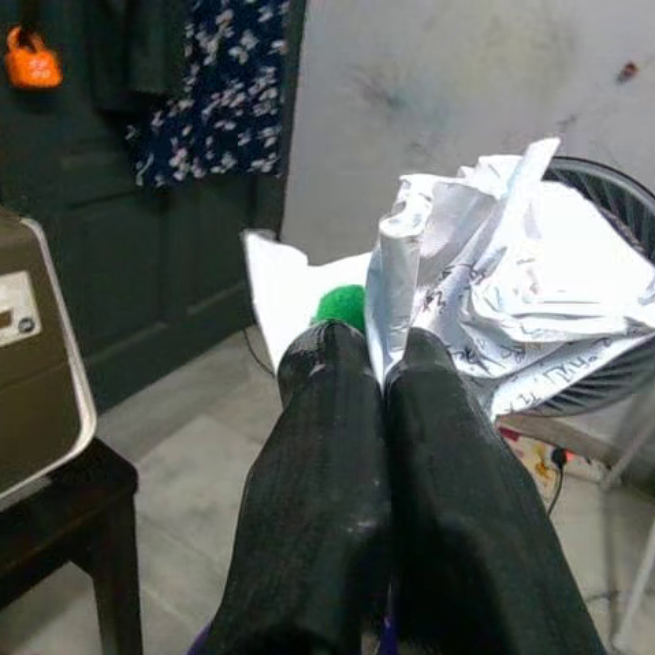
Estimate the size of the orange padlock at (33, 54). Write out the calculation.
True size ≈ 8.3 cm
Edge pixels: (33, 33), (33, 88)
Size in the image = 88 - 33 = 55 px
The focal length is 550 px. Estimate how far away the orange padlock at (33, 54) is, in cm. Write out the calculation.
Depth = focal length * true size / size in the image = 550 * 8.3 / 55 = 83.0 cm
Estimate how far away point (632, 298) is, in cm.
11.6
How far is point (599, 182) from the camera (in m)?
0.507
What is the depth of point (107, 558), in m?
0.621
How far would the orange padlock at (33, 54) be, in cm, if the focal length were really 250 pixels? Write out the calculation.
Depth = focal length * true size / size in the image = 250 * 8.3 / 55 = 37.7 cm
